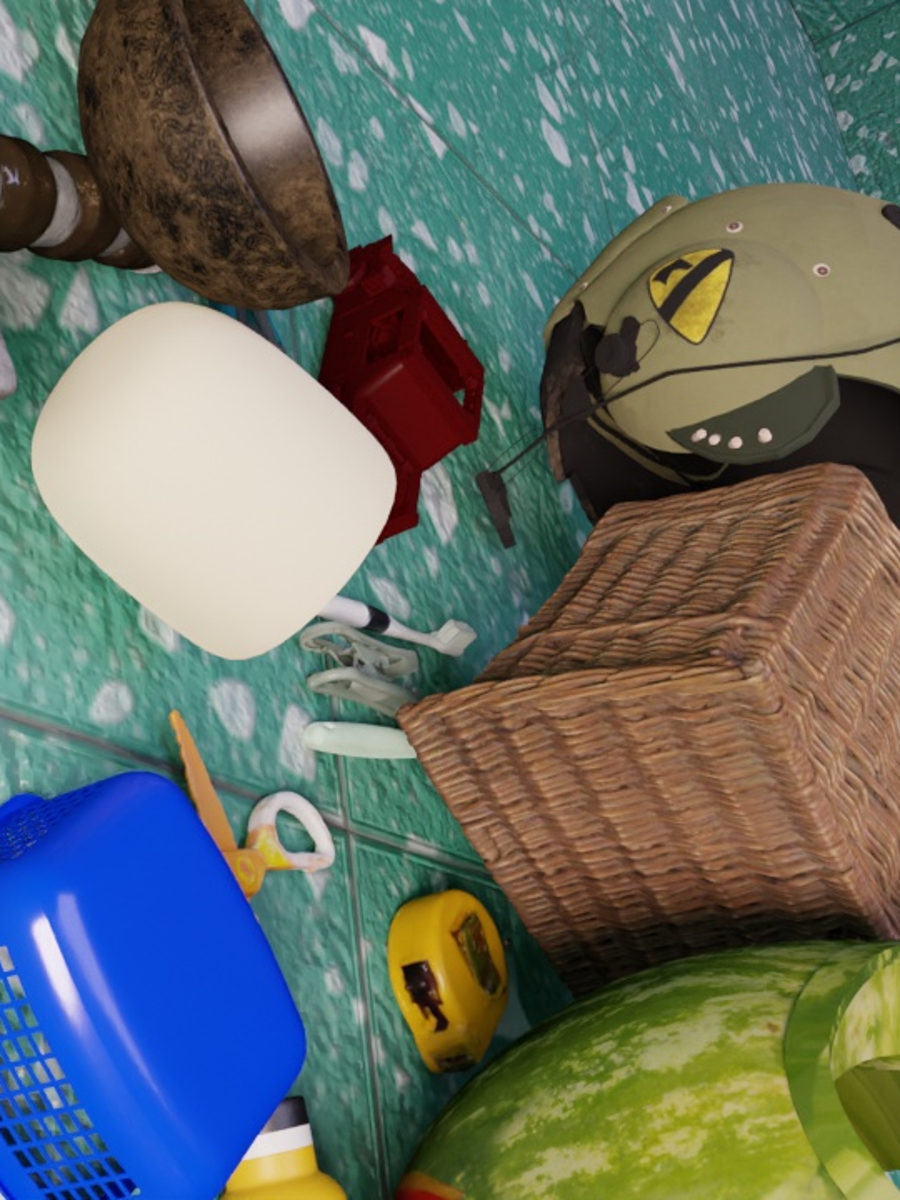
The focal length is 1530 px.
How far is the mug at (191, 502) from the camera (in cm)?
52.3
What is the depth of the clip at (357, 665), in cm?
64.4
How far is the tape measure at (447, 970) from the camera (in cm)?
62.0
